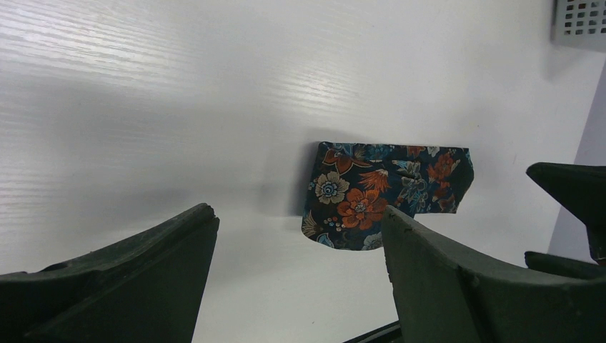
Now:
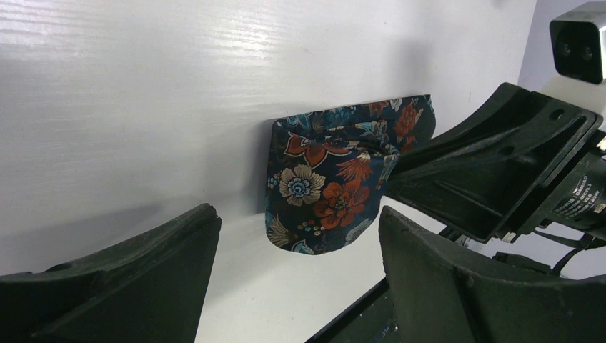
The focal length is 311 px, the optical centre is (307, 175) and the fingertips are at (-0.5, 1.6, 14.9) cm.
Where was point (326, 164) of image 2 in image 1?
[351, 173]
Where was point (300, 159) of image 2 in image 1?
[332, 167]
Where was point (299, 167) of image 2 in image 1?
[330, 173]
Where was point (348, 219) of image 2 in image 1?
[366, 224]
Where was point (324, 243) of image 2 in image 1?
[343, 240]
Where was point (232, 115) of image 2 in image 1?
[292, 132]
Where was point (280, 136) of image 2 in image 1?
[322, 150]
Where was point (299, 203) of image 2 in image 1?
[327, 201]
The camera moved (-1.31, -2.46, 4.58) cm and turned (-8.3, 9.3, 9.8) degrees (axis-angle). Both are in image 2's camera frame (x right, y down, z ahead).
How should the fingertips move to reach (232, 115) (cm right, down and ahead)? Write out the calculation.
Same point in image 1: (292, 132)
Lens distortion: small
With the camera's turn undone = (292, 132) rotated by (8.3, -9.3, -9.8) degrees = (228, 91)
Parallax in y = 91 − 115 = -24 px
Pixels from centre = 91 − 175 = -84 px
Depth = (focal length × move down − pixels from centre × move ahead) ÷ parallax = (311 × (-2.46) − (-84) × 4.58) ÷ (-24) = (-765.06 − (-384.72)) ÷ (-24) = -380.34 ÷ (-24) = 15.8 cm
Right of the camera = (x − centre x) × depth ÷ focal length = (232 − 307) × 15.8 ÷ 311 = -3.8 cm
Down from the camera = (y − centre y) × depth ÷ focal length = (115 − 175) × 15.8 ÷ 311 = -3.0 cm
Offset = (right, down, depth) − fingertips = (-3.8, -3.0, 15.8) − (-0.5, 1.6, 14.9) = (-3.3, -4.6, 0.9) cm
Between the fingers? no
